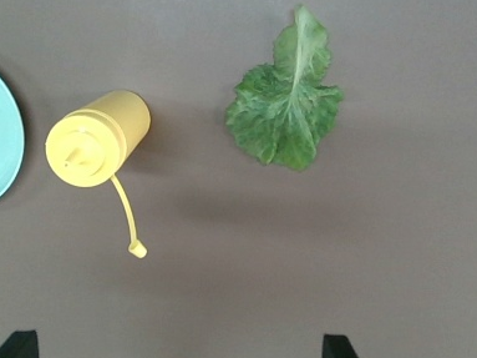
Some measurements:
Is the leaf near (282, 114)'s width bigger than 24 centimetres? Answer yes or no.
No.

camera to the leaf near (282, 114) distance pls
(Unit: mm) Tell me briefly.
Relative to the camera, the leaf near (282, 114) sits at a depth of 528 millimetres.

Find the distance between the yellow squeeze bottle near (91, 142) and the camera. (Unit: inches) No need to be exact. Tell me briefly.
The estimated depth of the yellow squeeze bottle near (91, 142) from the camera is 15 inches.

